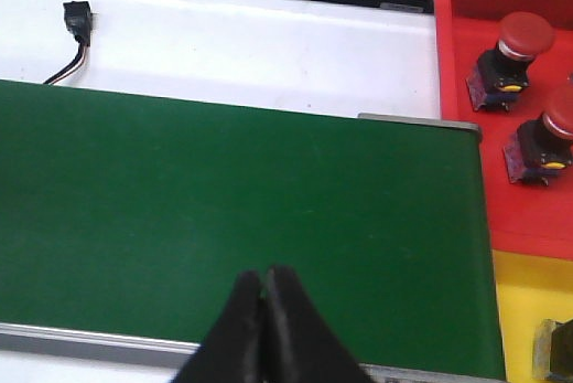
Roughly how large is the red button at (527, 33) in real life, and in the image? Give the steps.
Physical size ≈ 3.5 cm
Edge pixels: (500, 33), (553, 33)
Apparent size = 553 - 500 = 53 px
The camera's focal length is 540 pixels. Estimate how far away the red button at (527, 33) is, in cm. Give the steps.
Distance = focal length × physical size / apparent size = 540 × 3.5 / 53 = 35.7 cm
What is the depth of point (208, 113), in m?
0.34
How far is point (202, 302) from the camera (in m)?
0.28
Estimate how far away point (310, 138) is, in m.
0.33
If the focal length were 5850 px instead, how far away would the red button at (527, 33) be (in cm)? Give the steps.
Distance = focal length × physical size / apparent size = 5850 × 3.5 / 53 = 386.3 cm
